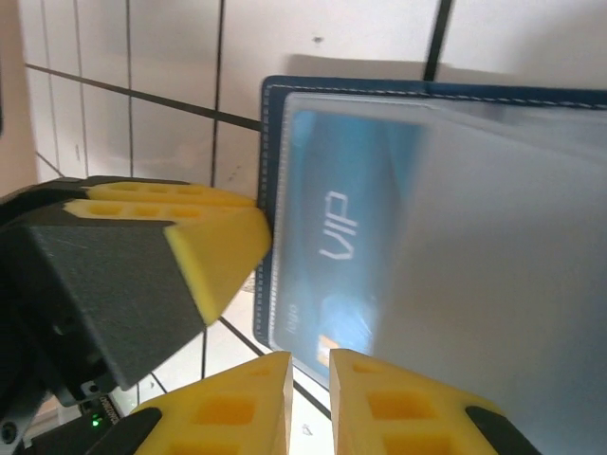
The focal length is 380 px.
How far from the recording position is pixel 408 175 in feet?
0.303

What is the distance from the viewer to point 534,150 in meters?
0.075

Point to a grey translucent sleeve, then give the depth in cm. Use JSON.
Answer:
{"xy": [503, 265], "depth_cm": 8.1}

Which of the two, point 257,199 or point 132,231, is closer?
point 132,231

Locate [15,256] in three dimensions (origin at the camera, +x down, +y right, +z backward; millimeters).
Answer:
(7, -80, -103)

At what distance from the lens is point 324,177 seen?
11.3 centimetres

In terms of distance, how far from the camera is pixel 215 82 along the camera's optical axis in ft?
0.542

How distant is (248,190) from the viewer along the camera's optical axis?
160 mm

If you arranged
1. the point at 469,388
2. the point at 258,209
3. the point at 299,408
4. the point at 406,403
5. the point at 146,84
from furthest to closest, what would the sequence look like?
the point at 146,84 → the point at 299,408 → the point at 258,209 → the point at 469,388 → the point at 406,403

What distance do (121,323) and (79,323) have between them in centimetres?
1.3

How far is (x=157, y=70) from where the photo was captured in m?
0.202

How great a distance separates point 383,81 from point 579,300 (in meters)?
0.069

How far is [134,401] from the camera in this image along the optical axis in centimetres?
33.0

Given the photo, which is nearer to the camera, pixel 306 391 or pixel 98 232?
pixel 98 232

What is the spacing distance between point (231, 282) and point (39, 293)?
2.18 inches

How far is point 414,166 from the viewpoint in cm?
9.1

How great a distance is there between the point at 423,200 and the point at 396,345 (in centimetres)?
4.1

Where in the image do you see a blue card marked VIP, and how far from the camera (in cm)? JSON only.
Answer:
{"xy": [341, 227], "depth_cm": 11.0}

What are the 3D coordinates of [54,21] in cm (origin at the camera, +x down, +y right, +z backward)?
(-18.4, -21.7, -32.4)
